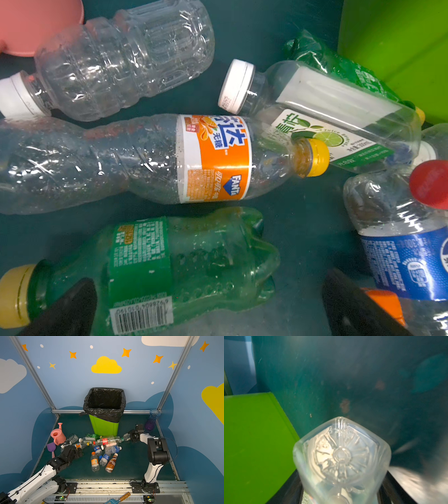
Q1. How far to the side of the end effector does the yellow cap at (x=13, y=297) lie? In centimeters, please. Use a full sentence.
A1. The arm's lateral step to align the jaws with the yellow cap at (x=13, y=297) is 10.1 cm left.

Q2. How far to the side of the end effector does the orange-label Fanta bottle at (x=132, y=161) lie? In centimeters, please. Use a full sentence.
A2. The arm's lateral step to align the jaws with the orange-label Fanta bottle at (x=132, y=161) is 4.4 cm left.

Q3. Robot, how far forward along the approach axis is the orange-label Fanta bottle at (x=132, y=161) from your fingertips? In centimeters, please. Use a full sentence.
A3. The approach-axis offset between the TCP and the orange-label Fanta bottle at (x=132, y=161) is 6.4 cm.

Q4. Find the gripper-frame vertical offset from the pointing axis to the yellow cap at (x=13, y=297). In centimeters, please. Use a full sentence.
A4. Seen from the wrist camera, the yellow cap at (x=13, y=297) sits off the gripper axis vertically, at 2.9 cm down.

Q5. For the orange-label Fanta bottle at (x=132, y=161), give the up-or-down offset from the gripper's boresight in the wrist image. In centimeters, please. Use a full sentence.
A5. The up/down move of the end effector in its own frame that lines it up with the orange-label Fanta bottle at (x=132, y=161) is 2.0 cm up.

Q6. If the hand keeps moving straight where it points, how far until the fingertips are level with the yellow cap at (x=13, y=297)? In centimeters, please. Use a full sentence.
A6. Only counting the approach direction, the yellow cap at (x=13, y=297) is forward of the fingertip plane by 1.4 cm.

